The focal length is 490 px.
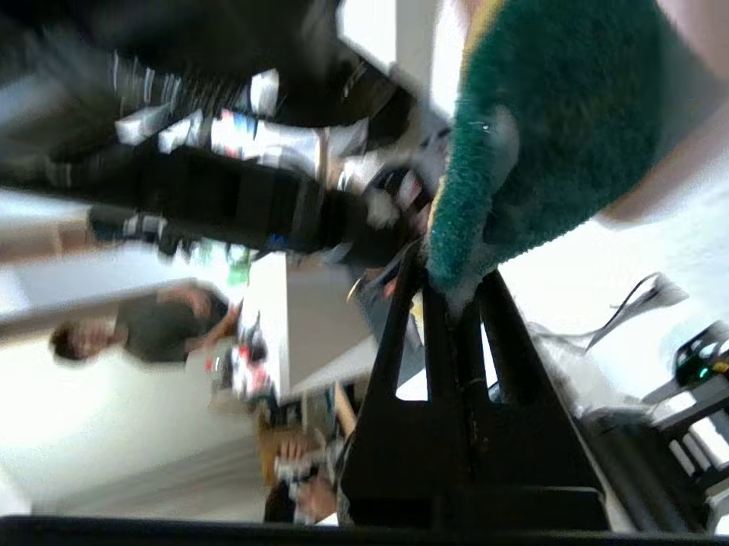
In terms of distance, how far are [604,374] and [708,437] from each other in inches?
12.86

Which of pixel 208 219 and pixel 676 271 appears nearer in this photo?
pixel 676 271

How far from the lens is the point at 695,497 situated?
622mm

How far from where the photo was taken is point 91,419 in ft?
11.86

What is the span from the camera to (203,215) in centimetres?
38.9

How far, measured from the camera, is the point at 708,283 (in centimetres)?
22.5

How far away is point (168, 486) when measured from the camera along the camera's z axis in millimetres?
4051

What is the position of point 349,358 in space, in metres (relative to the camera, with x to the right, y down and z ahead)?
(-0.052, 0.306, 1.776)

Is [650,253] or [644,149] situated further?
[650,253]

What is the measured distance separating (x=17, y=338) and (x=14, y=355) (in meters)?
0.12

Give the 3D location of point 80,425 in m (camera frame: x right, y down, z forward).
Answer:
(-2.013, 1.086, 3.594)

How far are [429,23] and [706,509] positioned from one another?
0.70 meters

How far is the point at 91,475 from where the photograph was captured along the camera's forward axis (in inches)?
149.78

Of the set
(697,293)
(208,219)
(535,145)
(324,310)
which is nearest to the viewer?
(535,145)

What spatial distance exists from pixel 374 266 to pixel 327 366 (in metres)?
1.28

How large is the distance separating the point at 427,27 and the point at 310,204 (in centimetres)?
17.9

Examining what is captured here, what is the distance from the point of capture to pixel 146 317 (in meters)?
2.70

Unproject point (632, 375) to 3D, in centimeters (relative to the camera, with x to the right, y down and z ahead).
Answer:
(58.2, 22.3, 101.6)

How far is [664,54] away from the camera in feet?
0.30

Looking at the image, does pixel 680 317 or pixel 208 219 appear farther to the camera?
pixel 680 317

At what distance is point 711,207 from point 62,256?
18.907 ft

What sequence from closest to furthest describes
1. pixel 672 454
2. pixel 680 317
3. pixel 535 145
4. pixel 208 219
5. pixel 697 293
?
pixel 535 145
pixel 697 293
pixel 208 219
pixel 672 454
pixel 680 317

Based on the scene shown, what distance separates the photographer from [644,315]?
0.95 m
